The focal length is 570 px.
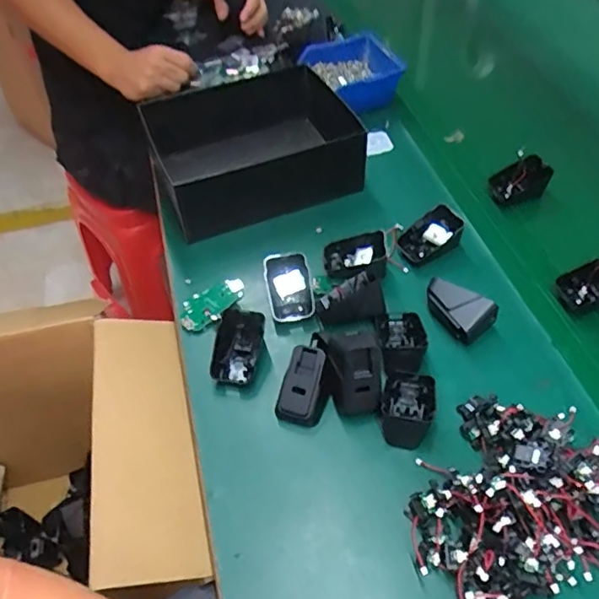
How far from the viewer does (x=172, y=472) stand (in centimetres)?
62.6

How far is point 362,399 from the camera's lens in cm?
48.9

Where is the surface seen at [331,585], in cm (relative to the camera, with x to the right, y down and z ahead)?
(2.4, 21.3, 42.2)

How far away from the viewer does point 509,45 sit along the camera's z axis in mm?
1685

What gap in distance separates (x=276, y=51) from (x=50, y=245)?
0.898 metres

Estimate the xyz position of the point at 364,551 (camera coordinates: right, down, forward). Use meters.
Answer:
(0.050, 0.194, 0.436)

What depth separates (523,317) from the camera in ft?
1.831

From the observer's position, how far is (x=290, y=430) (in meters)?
0.507

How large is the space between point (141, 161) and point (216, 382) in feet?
1.733

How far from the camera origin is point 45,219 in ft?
5.194

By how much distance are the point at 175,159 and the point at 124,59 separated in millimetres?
199

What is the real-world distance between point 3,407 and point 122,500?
0.342 meters

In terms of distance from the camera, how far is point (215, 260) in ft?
2.075

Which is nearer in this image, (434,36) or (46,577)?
(46,577)

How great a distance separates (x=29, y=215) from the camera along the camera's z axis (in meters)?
1.555

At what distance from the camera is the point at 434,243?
0.622 metres

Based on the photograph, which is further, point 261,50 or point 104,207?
point 104,207

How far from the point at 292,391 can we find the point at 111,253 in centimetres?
81.7

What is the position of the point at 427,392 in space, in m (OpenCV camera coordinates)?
(0.115, 0.084, 0.510)

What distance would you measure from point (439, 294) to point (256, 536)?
0.907 feet

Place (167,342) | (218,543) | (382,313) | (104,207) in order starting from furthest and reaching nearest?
(104,207), (167,342), (382,313), (218,543)

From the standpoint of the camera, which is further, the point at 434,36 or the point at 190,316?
the point at 434,36

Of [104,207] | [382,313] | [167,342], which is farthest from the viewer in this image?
[104,207]
